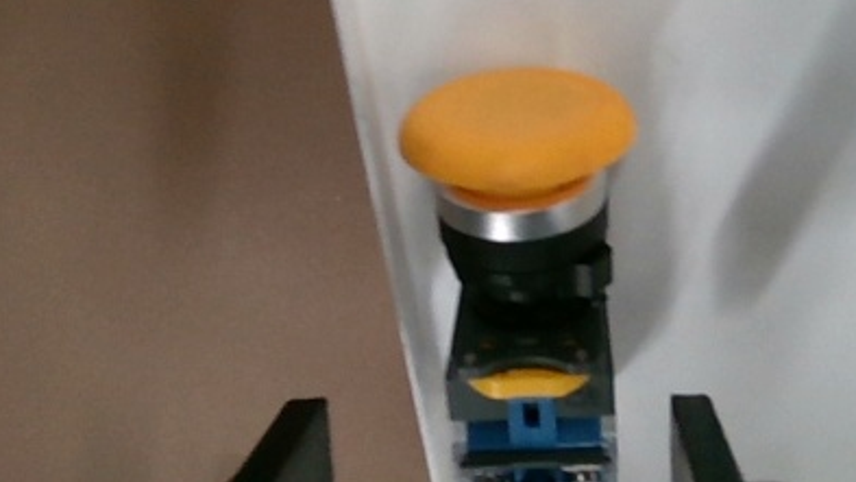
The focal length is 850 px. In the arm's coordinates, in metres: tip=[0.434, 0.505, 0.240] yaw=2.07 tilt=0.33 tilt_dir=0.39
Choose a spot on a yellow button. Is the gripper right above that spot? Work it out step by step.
Yellow button: pixel (512, 136)
Going straight down, the gripper lands at: (498, 430)
Offset right in the picture ~ 0.003 m
Offset up in the picture ~ 0.060 m
Picture right, in the arm's axes = (cos(yaw), sin(yaw)) = (cos(2.07), sin(2.07)) = (-0.479, 0.878)
Picture up, in the arm's axes = (-sin(yaw), cos(yaw)) = (-0.878, -0.479)
Move = offset right * picture right + offset up * picture up = 0.003 * (-0.479, 0.878) + 0.060 * (-0.878, -0.479) = (-0.054, -0.026) m
New position = tip + move = (0.434, 0.505) + (-0.054, -0.026) = (0.380, 0.479) m
Length of the move = sqrt((-0.054)**2 + (-0.026)**2) = 0.060 m
Lined up (within 0.02 m)? 0.060 >= 0.02, so no
